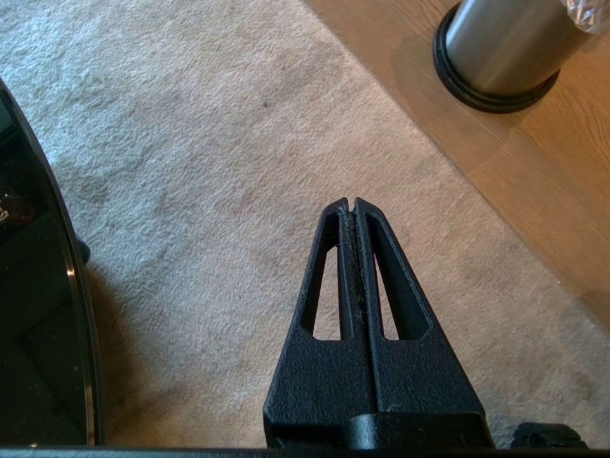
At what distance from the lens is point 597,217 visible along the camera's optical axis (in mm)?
698

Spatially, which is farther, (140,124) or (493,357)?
(140,124)

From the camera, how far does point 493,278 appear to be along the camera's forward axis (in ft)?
2.221

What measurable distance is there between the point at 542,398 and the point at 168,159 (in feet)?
2.391

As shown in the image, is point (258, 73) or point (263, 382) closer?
point (263, 382)

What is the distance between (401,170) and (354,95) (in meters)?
0.159

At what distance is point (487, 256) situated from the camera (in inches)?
26.92

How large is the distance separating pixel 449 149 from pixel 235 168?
0.374 meters

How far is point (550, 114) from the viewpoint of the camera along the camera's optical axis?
2.407ft

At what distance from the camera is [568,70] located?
74.9 centimetres

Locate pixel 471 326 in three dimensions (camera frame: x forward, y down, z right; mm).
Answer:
(663, 159, 269)

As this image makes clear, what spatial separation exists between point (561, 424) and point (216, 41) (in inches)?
33.69

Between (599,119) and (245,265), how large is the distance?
677 millimetres

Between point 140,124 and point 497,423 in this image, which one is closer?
point 497,423

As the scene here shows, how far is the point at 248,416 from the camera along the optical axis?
0.640 meters

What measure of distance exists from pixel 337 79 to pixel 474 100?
0.245 m

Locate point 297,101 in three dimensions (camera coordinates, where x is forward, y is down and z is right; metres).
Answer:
(0.742, -0.225, -0.013)

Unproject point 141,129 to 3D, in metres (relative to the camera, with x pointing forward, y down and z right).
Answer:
(0.736, -0.173, -0.287)

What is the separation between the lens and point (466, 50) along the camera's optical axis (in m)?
0.681

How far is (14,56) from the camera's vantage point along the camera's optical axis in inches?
30.25

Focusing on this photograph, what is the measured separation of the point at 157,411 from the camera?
64.6 cm
